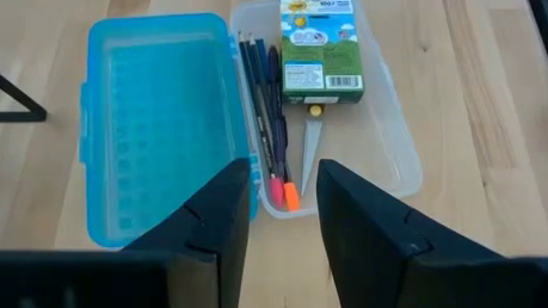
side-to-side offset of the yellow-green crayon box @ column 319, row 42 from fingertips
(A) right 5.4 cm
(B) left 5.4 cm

A

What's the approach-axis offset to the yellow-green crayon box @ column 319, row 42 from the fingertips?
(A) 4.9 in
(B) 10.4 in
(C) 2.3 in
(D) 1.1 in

B

